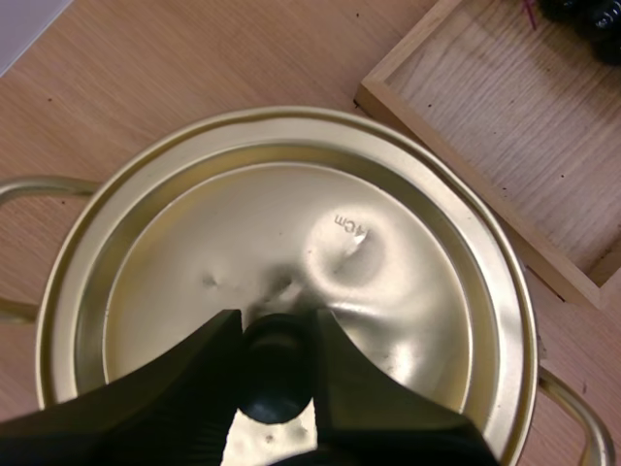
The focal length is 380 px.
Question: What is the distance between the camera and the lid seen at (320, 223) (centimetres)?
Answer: Around 13.6 centimetres.

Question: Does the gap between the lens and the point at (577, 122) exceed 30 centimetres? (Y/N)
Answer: N.

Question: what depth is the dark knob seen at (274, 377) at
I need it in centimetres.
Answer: Around 11.1 centimetres.

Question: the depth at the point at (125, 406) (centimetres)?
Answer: Around 6.6 centimetres.

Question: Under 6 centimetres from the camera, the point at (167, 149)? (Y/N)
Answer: N.

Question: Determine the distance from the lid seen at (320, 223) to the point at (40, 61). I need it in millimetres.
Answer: Around 185 millimetres.

